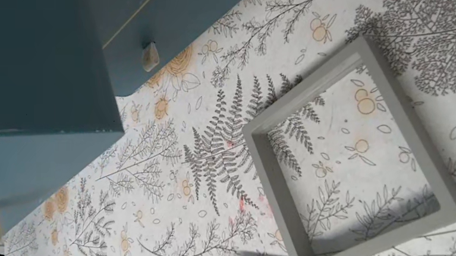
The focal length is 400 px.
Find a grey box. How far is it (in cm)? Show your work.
Position in the image: (359, 53)
Edges: (263, 187), (421, 124)
Apparent size = √((421 − 263)² + (187 − 124)²) = 170 px
Actual size ≈ 11.0 cm
Depth = focal length × actual size ÷ apparent size = 400 × 11.0 ÷ 170 = 25.9 cm
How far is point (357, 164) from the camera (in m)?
0.259
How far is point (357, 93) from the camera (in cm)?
26.1
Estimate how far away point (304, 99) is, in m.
0.274
